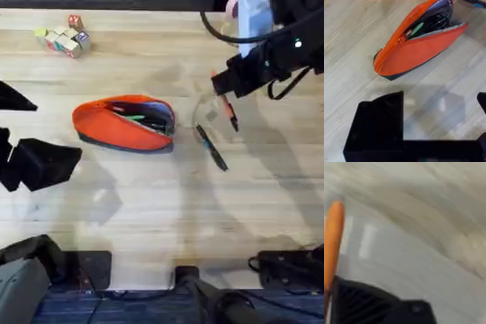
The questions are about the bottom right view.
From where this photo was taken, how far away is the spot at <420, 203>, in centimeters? 29.2 centimeters
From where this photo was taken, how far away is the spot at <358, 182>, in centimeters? 28.3 centimeters
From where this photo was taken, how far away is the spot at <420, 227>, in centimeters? 29.5 centimeters
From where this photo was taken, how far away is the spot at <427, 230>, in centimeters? 29.6 centimeters
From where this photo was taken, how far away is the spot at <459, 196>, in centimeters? 29.6 centimeters
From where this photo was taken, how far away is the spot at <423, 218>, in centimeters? 29.4 centimeters
